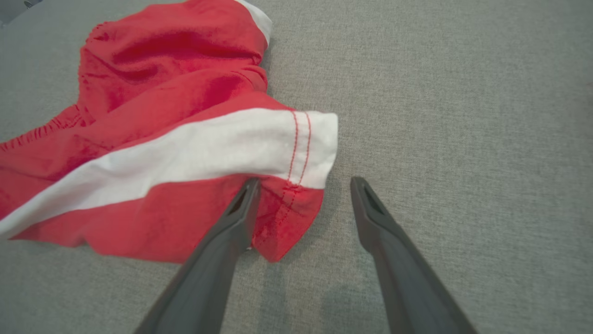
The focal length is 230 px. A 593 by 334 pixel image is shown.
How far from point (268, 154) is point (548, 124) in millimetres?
194

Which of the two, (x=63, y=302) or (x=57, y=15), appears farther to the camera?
(x=57, y=15)

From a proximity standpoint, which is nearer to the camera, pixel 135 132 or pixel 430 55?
pixel 135 132

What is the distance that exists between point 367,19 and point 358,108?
0.352ft

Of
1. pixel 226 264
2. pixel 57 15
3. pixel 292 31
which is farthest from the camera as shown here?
pixel 57 15

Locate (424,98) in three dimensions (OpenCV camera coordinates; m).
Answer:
(0.095, -0.050, 0.166)

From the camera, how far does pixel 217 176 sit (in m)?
0.099

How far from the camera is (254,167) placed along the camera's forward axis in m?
0.098

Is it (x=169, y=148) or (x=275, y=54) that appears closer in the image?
(x=169, y=148)

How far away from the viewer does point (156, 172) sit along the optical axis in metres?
0.110

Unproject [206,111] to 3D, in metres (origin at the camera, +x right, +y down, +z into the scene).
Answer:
(-0.045, -0.028, 0.116)

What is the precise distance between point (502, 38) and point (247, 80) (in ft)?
0.722

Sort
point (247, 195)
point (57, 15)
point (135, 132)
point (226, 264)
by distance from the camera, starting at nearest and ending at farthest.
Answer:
point (226, 264) → point (247, 195) → point (135, 132) → point (57, 15)

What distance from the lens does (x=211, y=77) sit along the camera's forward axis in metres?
0.136

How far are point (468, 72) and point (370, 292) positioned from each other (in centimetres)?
17.7

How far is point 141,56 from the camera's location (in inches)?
6.05

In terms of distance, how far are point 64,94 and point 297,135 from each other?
272 millimetres

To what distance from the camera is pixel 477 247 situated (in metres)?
0.125

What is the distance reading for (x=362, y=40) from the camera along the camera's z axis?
19.9 centimetres

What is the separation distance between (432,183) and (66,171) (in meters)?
0.222

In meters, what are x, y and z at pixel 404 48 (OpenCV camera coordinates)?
(0.092, -0.099, 0.190)

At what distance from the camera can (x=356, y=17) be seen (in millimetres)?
214

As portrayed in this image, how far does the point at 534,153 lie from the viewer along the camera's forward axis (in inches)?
5.56
